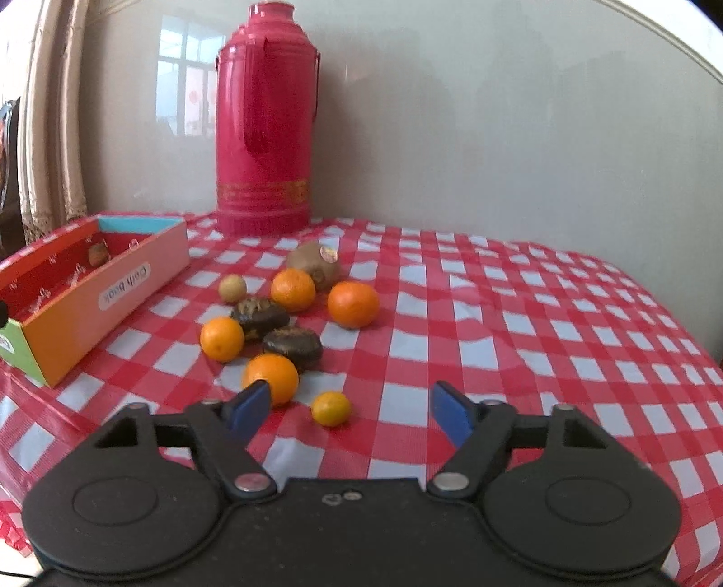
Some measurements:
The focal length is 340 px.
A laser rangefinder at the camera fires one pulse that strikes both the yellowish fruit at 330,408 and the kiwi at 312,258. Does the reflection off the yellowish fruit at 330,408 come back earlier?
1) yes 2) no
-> 1
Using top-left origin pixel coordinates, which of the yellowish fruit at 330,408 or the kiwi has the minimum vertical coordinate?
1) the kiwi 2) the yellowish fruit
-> 1
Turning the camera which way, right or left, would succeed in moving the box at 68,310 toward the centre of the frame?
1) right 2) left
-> 2
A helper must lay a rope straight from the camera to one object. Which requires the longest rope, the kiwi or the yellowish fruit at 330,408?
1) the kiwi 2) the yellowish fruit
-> 1
